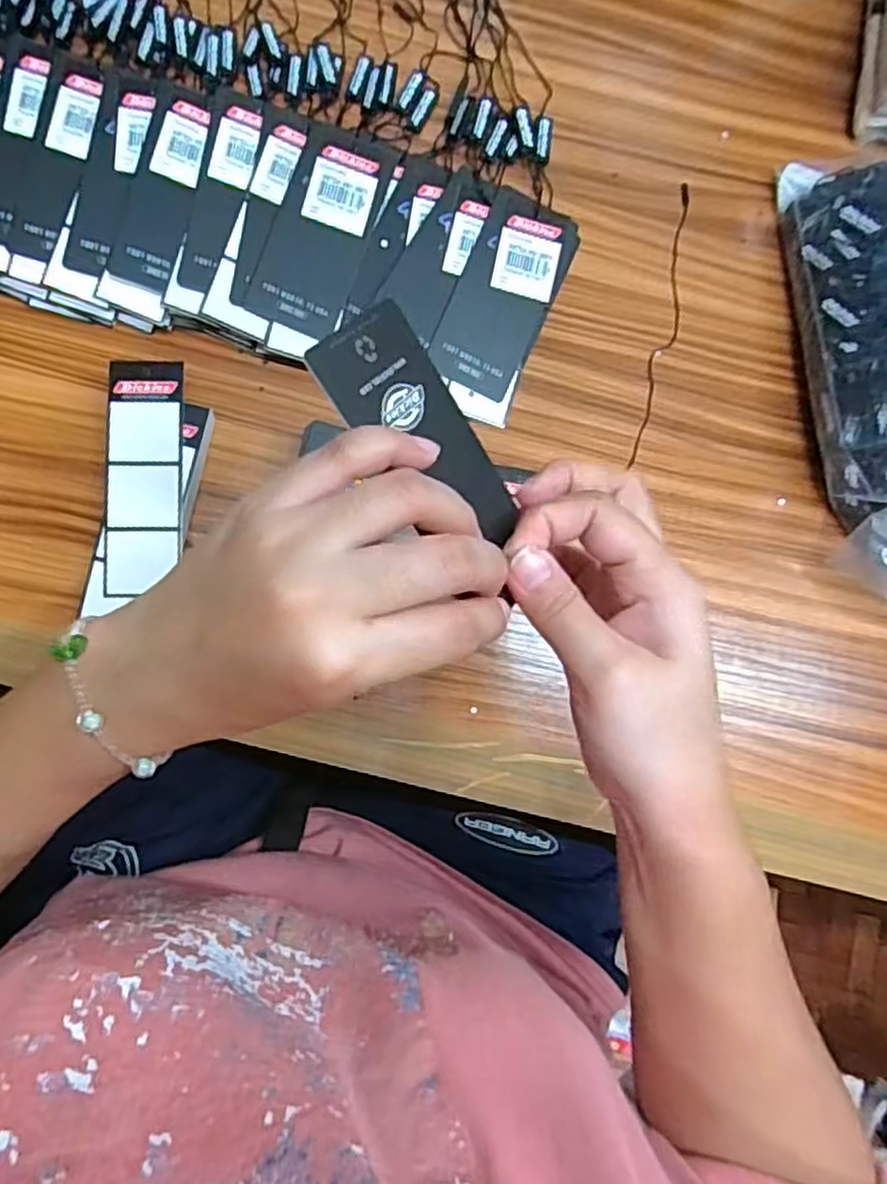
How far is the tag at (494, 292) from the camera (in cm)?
38.6
